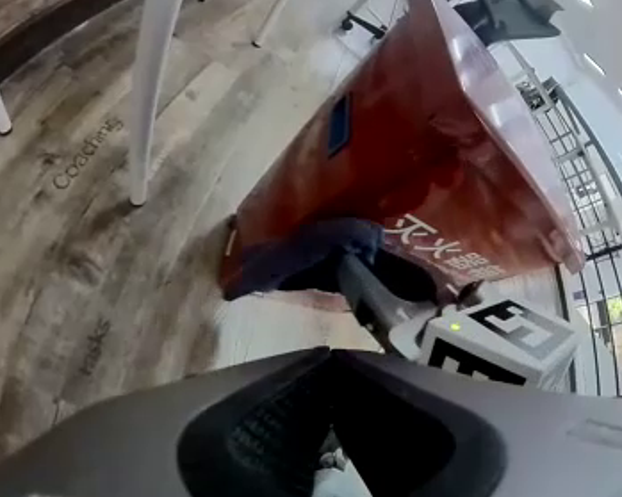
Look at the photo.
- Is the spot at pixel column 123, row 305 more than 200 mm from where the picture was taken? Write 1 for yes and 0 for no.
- 1
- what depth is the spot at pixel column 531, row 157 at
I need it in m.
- Estimated at 0.163 m.
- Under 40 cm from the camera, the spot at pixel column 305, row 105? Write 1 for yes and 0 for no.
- 0
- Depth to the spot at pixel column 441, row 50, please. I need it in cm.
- The depth is 12.7 cm.
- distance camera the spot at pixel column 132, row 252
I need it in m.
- I'd estimate 0.467 m.
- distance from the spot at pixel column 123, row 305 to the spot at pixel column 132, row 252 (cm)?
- approx 10.1 cm
